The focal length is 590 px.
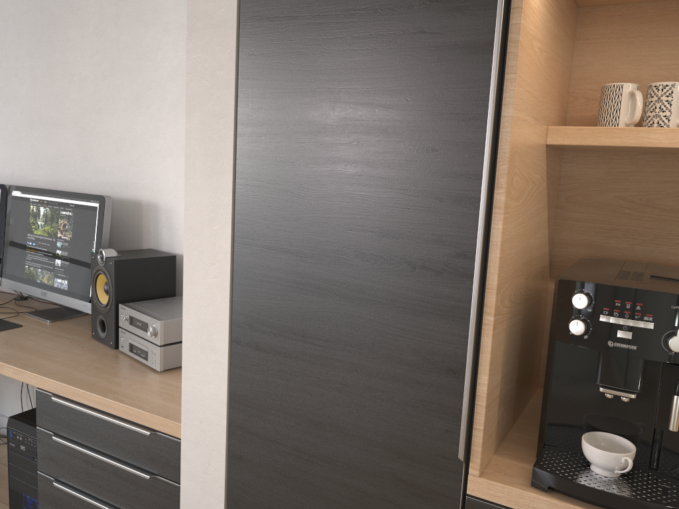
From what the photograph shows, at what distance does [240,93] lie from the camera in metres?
1.34

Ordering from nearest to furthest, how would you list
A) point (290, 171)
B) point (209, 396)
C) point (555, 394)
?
point (555, 394) → point (290, 171) → point (209, 396)

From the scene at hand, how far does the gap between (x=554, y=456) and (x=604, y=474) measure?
0.10 meters

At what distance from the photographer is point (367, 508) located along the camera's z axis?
50.6 inches

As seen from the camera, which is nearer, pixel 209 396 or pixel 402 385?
pixel 402 385

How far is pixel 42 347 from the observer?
2090 millimetres

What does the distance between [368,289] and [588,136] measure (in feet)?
1.96

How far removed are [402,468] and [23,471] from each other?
144cm

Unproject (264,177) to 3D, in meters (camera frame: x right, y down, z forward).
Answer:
(-0.17, -0.17, 1.33)

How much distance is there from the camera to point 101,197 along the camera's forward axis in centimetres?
225

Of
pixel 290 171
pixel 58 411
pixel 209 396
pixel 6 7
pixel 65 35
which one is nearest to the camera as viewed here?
pixel 290 171

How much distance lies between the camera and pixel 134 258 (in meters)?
2.11

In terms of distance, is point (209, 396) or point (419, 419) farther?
point (209, 396)

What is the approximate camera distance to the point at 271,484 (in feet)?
4.63

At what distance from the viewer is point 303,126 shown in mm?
1266

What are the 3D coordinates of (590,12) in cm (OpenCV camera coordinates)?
(64, -62, 150)

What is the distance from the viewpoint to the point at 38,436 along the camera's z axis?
186 centimetres

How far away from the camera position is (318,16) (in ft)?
4.01

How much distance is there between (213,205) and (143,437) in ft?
2.29

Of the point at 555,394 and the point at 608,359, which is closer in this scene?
the point at 608,359

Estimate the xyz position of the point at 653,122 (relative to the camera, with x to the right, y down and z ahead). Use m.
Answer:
(0.70, -0.29, 1.31)

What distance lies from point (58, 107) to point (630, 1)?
2232 millimetres

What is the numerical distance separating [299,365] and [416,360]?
11.3 inches
